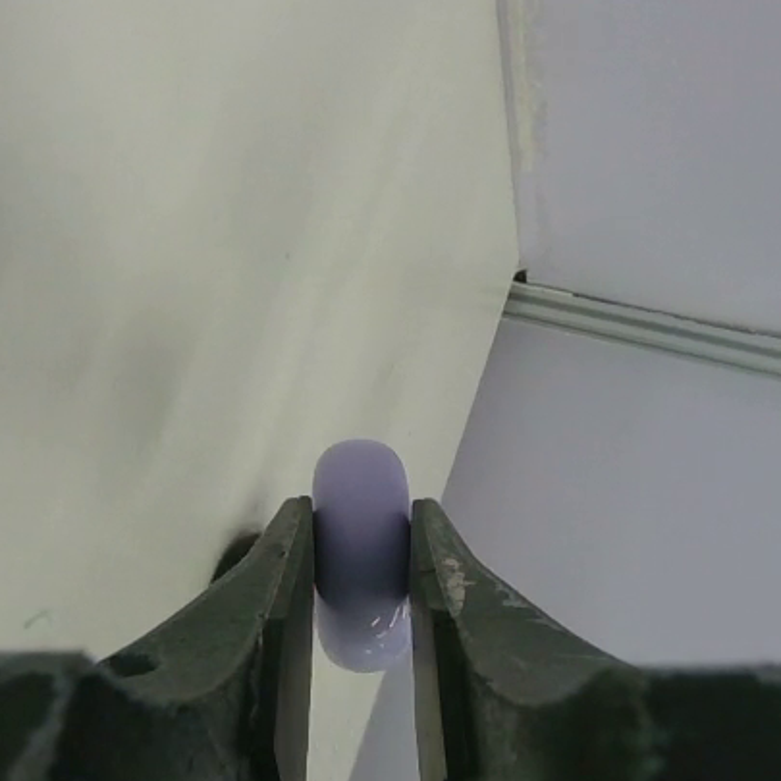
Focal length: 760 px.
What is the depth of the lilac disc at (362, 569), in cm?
15.1
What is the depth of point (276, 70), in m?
0.245
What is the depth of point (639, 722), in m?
0.039
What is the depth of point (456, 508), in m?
0.764
